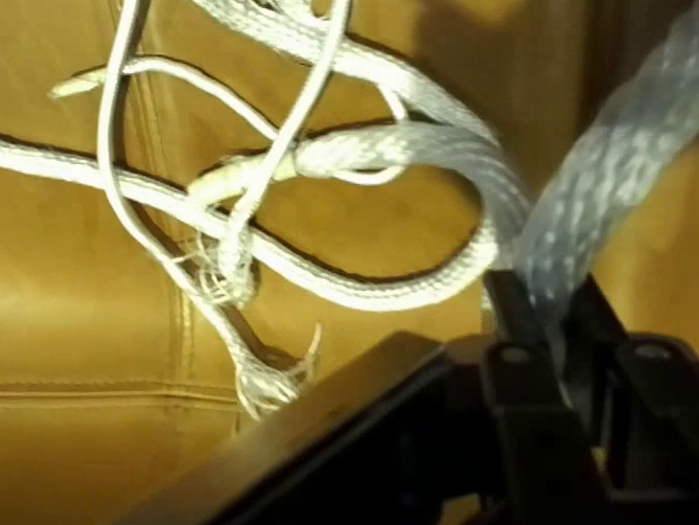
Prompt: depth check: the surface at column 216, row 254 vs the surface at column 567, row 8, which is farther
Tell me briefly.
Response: The surface at column 216, row 254 is the farther one.

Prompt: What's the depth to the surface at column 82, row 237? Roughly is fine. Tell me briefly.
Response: I'd say 0.41 m.

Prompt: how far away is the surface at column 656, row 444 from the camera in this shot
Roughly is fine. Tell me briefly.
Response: 0.11 m or so.

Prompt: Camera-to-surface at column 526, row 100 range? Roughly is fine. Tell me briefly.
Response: 0.33 m, roughly.

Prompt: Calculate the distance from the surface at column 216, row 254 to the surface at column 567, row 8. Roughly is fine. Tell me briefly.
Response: Looks like 0.21 m.

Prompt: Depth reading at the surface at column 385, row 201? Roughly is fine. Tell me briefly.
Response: Looks like 0.37 m.

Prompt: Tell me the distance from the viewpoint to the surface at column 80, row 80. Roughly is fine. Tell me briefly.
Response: Around 0.37 m.

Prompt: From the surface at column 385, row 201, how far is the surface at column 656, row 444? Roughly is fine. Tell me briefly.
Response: It comes to 0.27 m.

